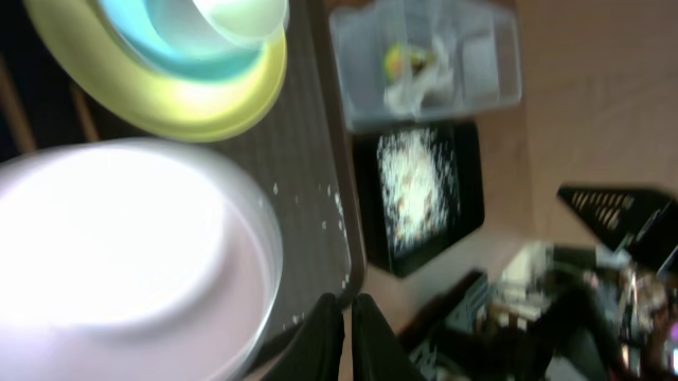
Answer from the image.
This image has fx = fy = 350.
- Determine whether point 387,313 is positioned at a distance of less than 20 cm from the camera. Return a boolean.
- false
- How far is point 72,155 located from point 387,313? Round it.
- As the crow flies, point 72,155 to point 387,313 is 39 cm.
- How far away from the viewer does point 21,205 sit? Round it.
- The depth of point 21,205 is 21 cm.
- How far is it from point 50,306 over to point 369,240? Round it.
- In the real scene, point 50,306 and point 369,240 are separated by 31 cm, point to point.
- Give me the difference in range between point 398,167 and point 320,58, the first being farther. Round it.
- The camera's distance to point 398,167 is greater than its distance to point 320,58 by 10 cm.
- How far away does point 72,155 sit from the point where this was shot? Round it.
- Looking through the camera, point 72,155 is about 22 cm away.
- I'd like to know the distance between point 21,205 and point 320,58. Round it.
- As the crow flies, point 21,205 to point 320,58 is 29 cm.
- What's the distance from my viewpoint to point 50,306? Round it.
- The range from the camera to point 50,306 is 22 cm.
